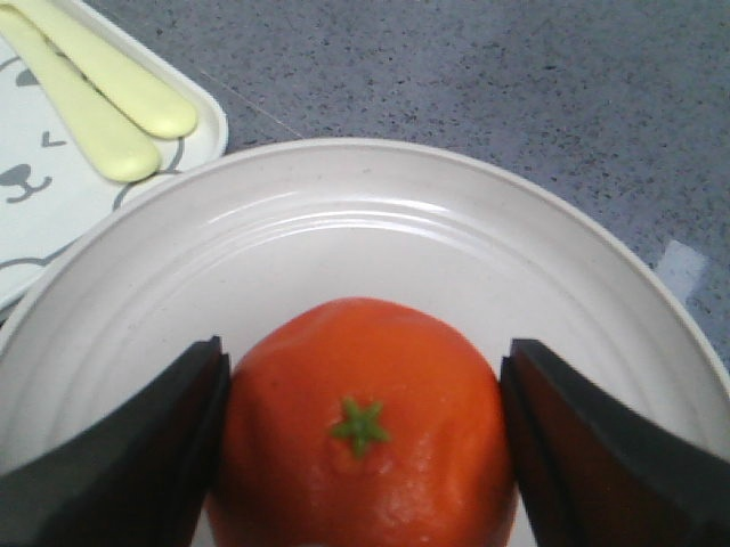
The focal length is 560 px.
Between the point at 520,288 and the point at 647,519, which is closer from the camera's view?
the point at 647,519

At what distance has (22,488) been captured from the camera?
0.217 feet

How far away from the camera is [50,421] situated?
145mm

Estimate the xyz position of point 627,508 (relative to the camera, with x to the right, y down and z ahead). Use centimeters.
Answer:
(3.3, 3.2, 7.0)

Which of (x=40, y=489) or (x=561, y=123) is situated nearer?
(x=40, y=489)

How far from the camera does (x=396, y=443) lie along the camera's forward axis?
9.2 cm

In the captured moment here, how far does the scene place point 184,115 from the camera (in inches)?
8.46

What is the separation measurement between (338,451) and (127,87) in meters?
0.183

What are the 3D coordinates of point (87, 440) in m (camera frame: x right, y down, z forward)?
(-0.038, 0.026, 0.077)

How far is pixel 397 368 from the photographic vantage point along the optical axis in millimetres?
101

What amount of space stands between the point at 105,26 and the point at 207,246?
0.121 metres

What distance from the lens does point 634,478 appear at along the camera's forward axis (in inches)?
2.72

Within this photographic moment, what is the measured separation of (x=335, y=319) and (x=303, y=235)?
0.081 metres

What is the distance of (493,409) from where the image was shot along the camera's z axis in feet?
0.348

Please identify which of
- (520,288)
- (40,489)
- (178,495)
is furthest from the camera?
(520,288)

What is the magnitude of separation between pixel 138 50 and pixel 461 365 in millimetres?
194

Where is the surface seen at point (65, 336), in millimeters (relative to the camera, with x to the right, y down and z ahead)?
(-81, 24, 153)

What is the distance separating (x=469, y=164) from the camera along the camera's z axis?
19.1cm

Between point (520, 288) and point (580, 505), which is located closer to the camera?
point (580, 505)

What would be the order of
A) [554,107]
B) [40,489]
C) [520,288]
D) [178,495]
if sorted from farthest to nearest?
[554,107], [520,288], [178,495], [40,489]

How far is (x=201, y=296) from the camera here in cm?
17.5

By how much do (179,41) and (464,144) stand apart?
0.138 meters

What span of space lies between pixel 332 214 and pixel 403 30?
13.7 cm
